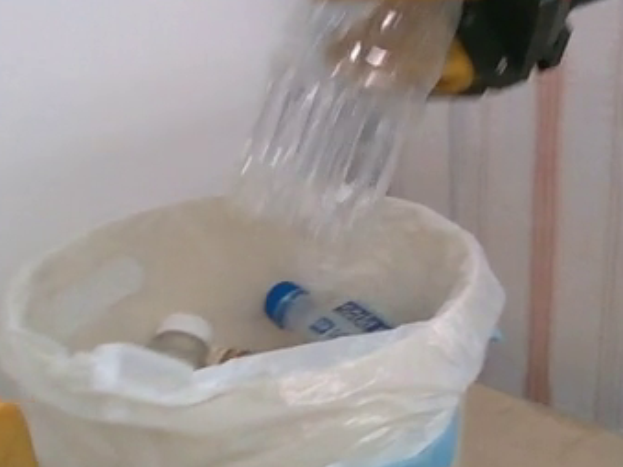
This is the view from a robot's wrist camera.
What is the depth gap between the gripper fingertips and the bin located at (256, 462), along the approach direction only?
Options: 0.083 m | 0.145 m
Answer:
0.145 m
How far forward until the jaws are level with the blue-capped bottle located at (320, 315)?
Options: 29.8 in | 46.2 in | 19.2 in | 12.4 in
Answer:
12.4 in
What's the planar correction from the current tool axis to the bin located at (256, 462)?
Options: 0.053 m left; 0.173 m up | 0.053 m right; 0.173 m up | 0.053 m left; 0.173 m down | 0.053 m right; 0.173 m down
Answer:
0.053 m left; 0.173 m down
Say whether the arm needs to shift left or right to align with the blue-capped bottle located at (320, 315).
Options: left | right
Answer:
left
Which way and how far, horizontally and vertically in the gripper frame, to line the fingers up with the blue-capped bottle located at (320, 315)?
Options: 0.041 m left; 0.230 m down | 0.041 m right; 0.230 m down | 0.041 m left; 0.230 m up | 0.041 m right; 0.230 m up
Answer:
0.041 m left; 0.230 m down
